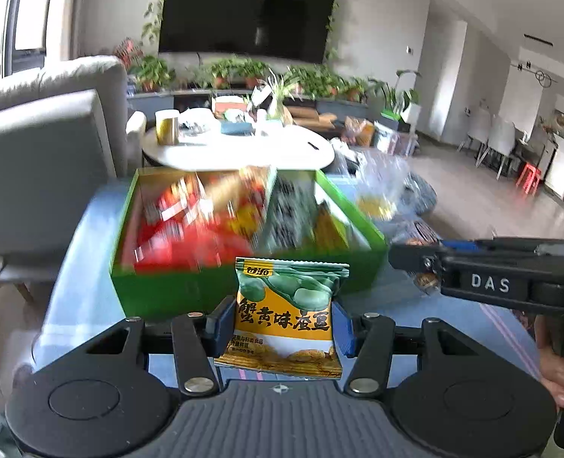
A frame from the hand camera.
1. Which one is closer to the lens, the spot at (375, 215) or the spot at (222, 184), in this image?
spot at (222, 184)
2. If you measured from the camera, would the spot at (211, 245) or the spot at (311, 44) be closer?
spot at (211, 245)
3. Let me know the depth of the spot at (310, 64). Measure in m. Roughly is fine. Digits only.
2.4
4. At what distance from the camera does the spot at (214, 73) appear, in m? Roughly is fine. Digits only.
2.1
5. Is the spot at (279, 5) less than 1 meter away from where the picture was taken?
Nope.
6. What is the Euclidean distance between the spot at (211, 245) and the spot at (375, 215), in m? Roughly is fine. Digits only.
0.3
7. How far is it from the spot at (222, 184) over to the spot at (279, 5), in m? Roughly is fine. Digits only.
2.6
